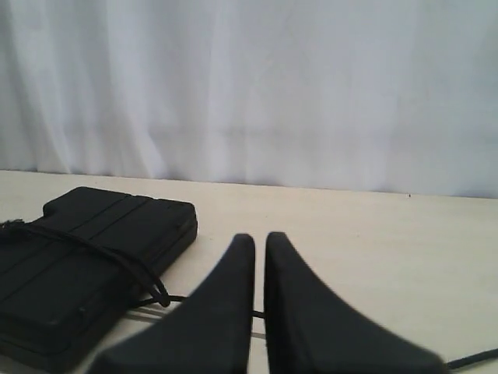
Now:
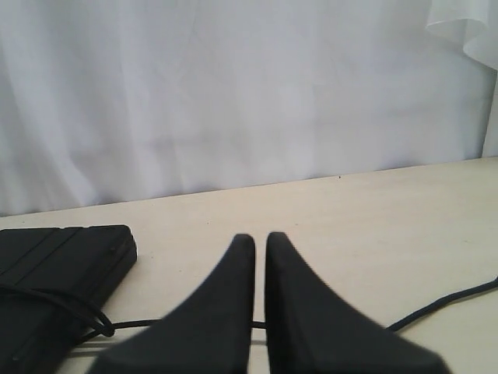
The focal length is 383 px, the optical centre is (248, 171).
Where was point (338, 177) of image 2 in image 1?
[408, 195]
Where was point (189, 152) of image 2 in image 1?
[259, 144]
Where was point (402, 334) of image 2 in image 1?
[460, 373]
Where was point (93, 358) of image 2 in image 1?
[146, 323]
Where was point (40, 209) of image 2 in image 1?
[112, 174]
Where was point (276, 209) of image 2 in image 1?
[338, 217]
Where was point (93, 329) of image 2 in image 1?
[151, 296]
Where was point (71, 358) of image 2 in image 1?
[127, 320]
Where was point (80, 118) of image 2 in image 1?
[163, 95]
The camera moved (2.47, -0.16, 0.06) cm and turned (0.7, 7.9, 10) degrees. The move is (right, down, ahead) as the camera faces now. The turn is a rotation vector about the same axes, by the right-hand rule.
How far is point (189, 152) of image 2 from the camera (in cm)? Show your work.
In image 1: (259, 144)
Lens distortion: small
With the camera's turn undone = (259, 144) rotated by (-0.7, -7.9, -10) degrees = (202, 152)
Shift in x = 202 - 189 = 13 px
Pixels from centre = 202 - 248 = -46 px
Depth = (focal length * move right - pixels from centre * move ahead) / shift = (383 * 2.47 - (-46) * 0.06) / 13 = (946.01 - (-2.76)) / 13 = 948.77 / 13 = 73.0 cm
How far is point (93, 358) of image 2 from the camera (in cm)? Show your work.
In image 1: (146, 323)
Lens distortion: small
With the camera's turn undone = (146, 323) rotated by (-0.7, -7.9, -10) degrees = (117, 356)
Shift in x = 117 - 93 = 24 px
Pixels from centre = 117 - 248 = -131 px
Depth = (focal length * move right - pixels from centre * move ahead) / shift = (383 * 2.47 - (-131) * 0.06) / 24 = (946.01 - (-7.86)) / 24 = 953.87 / 24 = 39.7 cm
